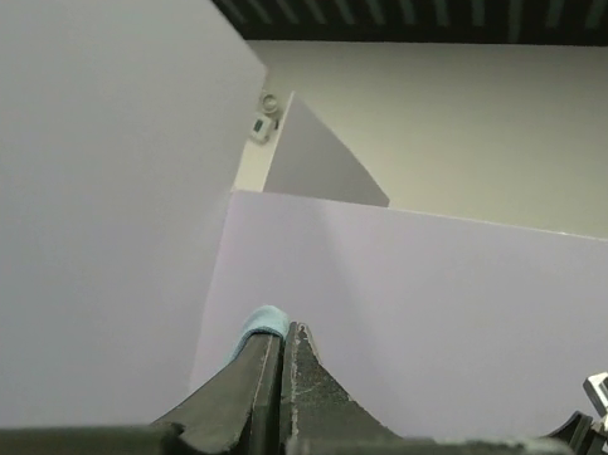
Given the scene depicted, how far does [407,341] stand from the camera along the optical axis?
2.805ft

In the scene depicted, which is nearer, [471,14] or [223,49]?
[223,49]

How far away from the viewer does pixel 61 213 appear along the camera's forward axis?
0.657 m

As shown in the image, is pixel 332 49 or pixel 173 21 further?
pixel 332 49

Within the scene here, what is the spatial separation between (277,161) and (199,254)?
28.9 cm

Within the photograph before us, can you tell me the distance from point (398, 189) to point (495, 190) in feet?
1.358

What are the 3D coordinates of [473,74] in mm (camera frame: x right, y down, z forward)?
(764, -687, 2215)

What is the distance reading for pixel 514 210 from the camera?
80.30 inches

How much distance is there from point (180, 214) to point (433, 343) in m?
0.501

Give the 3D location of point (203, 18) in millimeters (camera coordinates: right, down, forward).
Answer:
(-169, -352, 838)

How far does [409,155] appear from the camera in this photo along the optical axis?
88.16 inches

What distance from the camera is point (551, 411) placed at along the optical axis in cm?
75.4

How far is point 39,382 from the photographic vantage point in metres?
0.670

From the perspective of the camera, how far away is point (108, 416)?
0.810m

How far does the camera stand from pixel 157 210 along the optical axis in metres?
0.830

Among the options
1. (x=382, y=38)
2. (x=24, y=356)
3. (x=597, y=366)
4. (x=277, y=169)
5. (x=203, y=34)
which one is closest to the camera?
(x=24, y=356)

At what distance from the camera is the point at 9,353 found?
0.621m

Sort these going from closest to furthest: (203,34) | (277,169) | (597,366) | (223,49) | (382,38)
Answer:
(597,366), (203,34), (223,49), (277,169), (382,38)

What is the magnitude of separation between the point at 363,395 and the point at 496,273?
0.318m

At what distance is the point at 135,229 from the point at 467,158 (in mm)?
1709

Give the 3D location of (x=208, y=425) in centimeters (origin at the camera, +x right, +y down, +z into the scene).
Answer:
(-1.5, 3.0, 7.3)

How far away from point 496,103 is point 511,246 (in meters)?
1.537

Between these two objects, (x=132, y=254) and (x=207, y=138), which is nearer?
(x=132, y=254)
